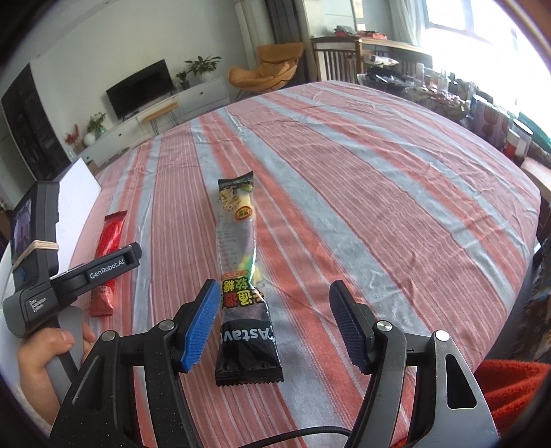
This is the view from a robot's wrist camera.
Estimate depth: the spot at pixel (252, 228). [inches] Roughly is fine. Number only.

7

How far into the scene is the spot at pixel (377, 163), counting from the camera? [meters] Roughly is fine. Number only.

0.23

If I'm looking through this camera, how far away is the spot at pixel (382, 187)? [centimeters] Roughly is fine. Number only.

20

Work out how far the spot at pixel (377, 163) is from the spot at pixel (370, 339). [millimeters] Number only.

226

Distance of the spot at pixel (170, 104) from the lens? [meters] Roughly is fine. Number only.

2.06

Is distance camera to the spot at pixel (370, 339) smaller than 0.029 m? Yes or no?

no

